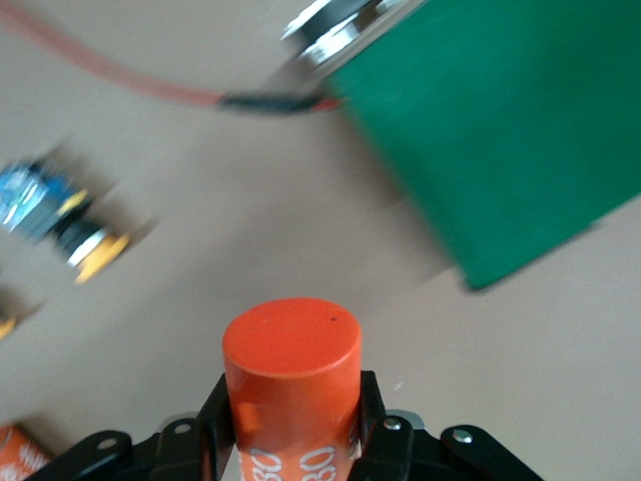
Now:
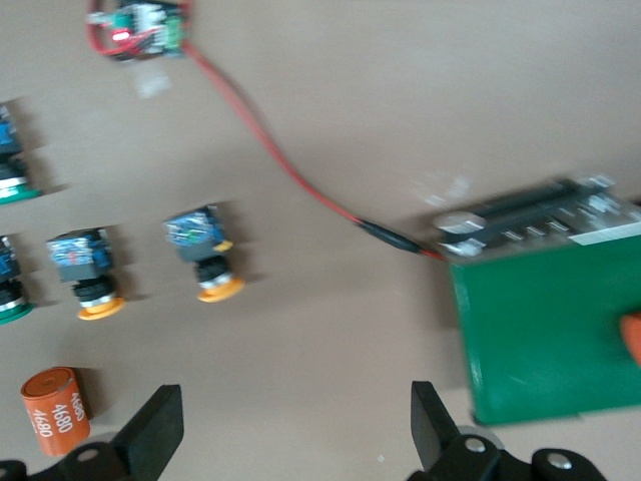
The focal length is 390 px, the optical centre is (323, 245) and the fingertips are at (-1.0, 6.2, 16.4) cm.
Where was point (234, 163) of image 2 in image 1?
[38, 87]
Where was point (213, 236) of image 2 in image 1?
[49, 194]
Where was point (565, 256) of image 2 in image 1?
out of view
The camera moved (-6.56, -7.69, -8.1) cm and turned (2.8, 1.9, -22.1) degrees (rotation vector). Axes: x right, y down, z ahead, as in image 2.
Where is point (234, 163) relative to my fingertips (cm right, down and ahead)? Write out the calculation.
In image 1: (38, 87)
Lens distortion: small
With the camera's turn undone = (38, 87) rotated by (-2.8, -1.9, 22.1) degrees = (103, 8)
Disparity in y = 8 - 163 = -155 px
Pixels from centre = 8 - 245 = -237 px
Depth = (focal length * move down - pixels from centre * move ahead) / disparity = (390 * (-7.69) - (-237) * (-8.1)) / (-155) = (-2999.1 - 1919.7) / (-155) = -4918.8 / (-155) = 31.7 cm
Right of the camera = (x - centre x) * depth / focal length = (234 - 323) * 31.7 / 390 = -7.2 cm
Down from the camera = (y - centre y) * depth / focal length = (163 - 245) * 31.7 / 390 = -6.7 cm
Offset = (right, down, depth) - fingertips = (-7.2, -6.7, 31.7) - (-1.0, 6.2, 16.4) = (-6.2, -12.9, 15.3) cm
Between the fingers? no
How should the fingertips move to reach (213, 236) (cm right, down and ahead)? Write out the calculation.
In image 1: (49, 194)
Lens distortion: small
With the camera's turn undone = (49, 194) rotated by (-2.8, -1.9, 22.1) degrees = (69, 109)
Disparity in x = 69 - 213 = -144 px
Pixels from centre = 69 - 323 = -254 px
Depth = (focal length * move right - pixels from centre * move ahead) / disparity = (390 * (-6.56) - (-254) * (-8.1)) / (-144) = (-2558.4 - 2057.4) / (-144) = -4615.8 / (-144) = 32.1 cm
Right of the camera = (x - centre x) * depth / focal length = (213 - 323) * 32.1 / 390 = -9.1 cm
Down from the camera = (y - centre y) * depth / focal length = (236 - 245) * 32.1 / 390 = -0.7 cm
Offset = (right, down, depth) - fingertips = (-9.1, -0.7, 32.1) - (-1.0, 6.2, 16.4) = (-8.1, -6.9, 15.7) cm
Between the fingers? no
